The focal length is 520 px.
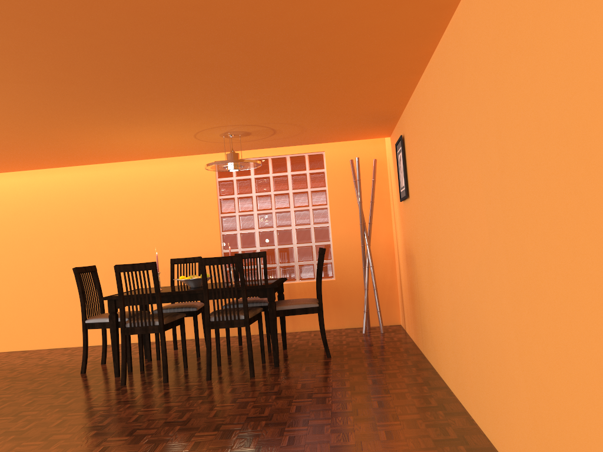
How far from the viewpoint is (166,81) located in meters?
2.64

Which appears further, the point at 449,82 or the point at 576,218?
the point at 449,82

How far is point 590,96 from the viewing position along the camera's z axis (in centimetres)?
107

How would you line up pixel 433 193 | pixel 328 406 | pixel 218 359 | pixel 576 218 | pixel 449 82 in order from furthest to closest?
pixel 218 359
pixel 433 193
pixel 328 406
pixel 449 82
pixel 576 218

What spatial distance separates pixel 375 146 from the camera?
502 cm

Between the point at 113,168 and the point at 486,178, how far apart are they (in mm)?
4208

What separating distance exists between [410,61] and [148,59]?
1.27m

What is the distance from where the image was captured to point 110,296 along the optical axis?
3.73m

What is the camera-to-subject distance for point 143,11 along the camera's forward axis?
6.12ft

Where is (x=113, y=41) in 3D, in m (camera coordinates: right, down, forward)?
(-0.76, -0.74, 2.10)

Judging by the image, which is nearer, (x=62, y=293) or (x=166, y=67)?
(x=166, y=67)

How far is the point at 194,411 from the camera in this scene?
9.11 ft

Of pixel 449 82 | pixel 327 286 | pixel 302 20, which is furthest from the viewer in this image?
pixel 327 286

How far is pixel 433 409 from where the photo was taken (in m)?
2.51

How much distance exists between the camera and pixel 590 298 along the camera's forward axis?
1142 mm

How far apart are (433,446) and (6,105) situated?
8.90ft

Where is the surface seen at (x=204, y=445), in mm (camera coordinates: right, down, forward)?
(-425, 956, 2277)

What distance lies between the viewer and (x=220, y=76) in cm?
263

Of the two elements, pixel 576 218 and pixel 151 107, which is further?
pixel 151 107

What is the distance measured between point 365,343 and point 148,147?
236 centimetres

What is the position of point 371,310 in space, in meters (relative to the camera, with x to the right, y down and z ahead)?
(0.67, 0.81, 4.98)

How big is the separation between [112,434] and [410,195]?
239cm

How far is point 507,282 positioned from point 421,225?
5.29ft
